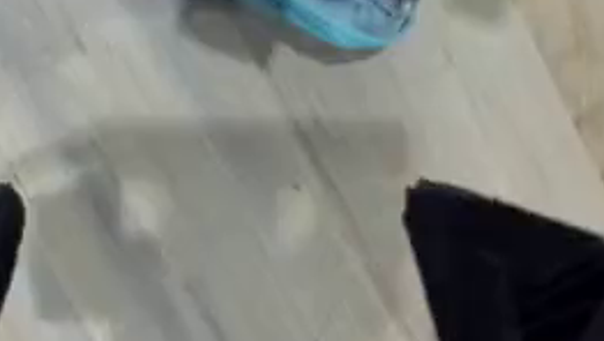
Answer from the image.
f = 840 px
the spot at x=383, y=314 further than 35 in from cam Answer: No
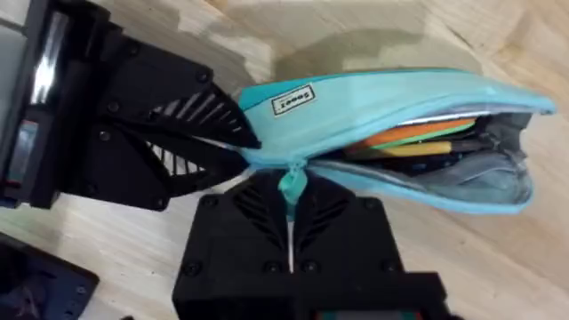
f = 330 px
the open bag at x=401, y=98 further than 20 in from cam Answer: No
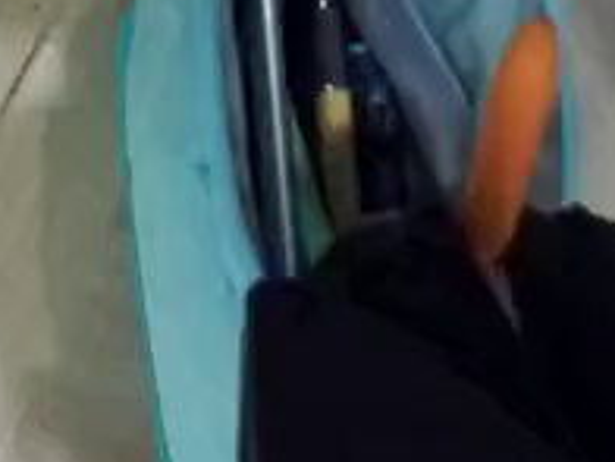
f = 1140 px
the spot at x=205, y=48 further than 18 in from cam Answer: No
